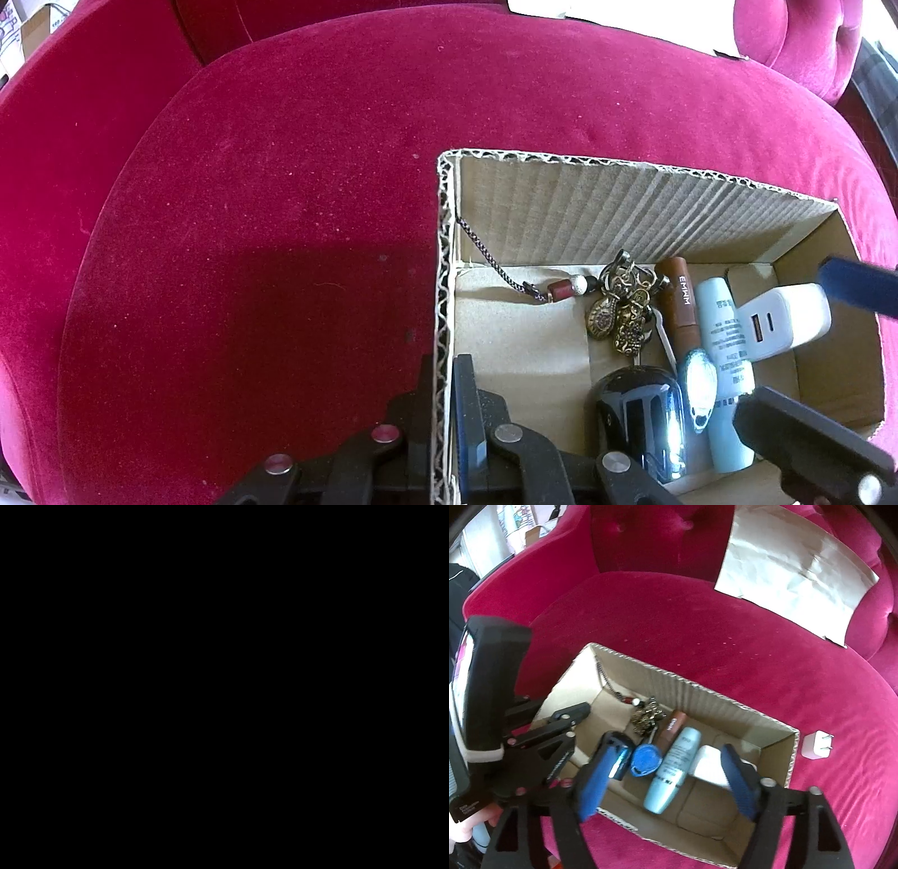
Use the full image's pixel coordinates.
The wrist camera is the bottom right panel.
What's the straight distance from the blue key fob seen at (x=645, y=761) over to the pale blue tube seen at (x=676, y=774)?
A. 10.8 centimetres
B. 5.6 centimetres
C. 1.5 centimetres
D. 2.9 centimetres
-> D
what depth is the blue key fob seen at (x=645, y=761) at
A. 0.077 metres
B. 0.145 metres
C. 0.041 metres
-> B
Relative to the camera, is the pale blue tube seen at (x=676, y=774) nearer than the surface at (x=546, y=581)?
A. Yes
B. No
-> A
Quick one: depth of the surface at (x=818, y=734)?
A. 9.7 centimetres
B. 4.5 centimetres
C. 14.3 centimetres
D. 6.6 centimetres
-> C
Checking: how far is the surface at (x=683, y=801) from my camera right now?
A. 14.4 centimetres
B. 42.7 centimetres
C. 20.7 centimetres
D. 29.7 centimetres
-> A
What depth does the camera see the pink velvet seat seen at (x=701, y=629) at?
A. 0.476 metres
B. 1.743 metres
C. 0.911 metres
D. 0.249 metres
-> D
